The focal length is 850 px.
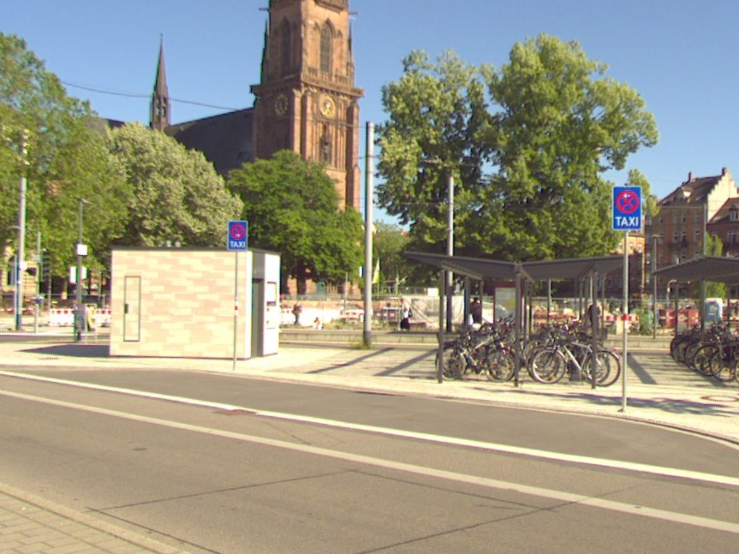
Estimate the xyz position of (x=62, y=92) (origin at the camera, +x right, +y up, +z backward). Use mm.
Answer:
(-23130, 13612, -67926)

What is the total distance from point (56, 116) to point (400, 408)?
60.3 metres

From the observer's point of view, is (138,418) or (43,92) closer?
(138,418)

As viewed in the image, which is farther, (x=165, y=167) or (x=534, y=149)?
(x=165, y=167)

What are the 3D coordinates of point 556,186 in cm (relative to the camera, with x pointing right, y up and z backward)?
(1258, 590, -5628)

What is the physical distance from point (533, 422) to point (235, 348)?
12765 mm

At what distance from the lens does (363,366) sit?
74.3 feet

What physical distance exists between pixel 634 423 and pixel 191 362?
14277 mm

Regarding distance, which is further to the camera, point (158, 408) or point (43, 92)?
point (43, 92)

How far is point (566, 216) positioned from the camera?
186 feet

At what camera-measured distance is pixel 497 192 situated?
188 ft

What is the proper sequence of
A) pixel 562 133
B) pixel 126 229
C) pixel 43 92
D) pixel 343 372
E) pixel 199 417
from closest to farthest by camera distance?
pixel 199 417 → pixel 343 372 → pixel 562 133 → pixel 43 92 → pixel 126 229

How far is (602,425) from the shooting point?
10.8 meters

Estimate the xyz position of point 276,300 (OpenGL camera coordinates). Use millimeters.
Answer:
(-2623, -642, -24994)

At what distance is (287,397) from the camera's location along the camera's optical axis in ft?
47.2

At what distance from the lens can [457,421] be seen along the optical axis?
1128cm

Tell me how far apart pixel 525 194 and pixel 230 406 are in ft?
164

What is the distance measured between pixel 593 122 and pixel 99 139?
4242 centimetres

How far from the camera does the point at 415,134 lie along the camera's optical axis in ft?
210

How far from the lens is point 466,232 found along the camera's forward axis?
58.9m

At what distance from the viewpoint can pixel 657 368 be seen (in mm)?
21202

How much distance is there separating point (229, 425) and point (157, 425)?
0.88 m

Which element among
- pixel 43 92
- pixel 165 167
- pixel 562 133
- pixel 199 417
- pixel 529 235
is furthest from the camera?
pixel 165 167
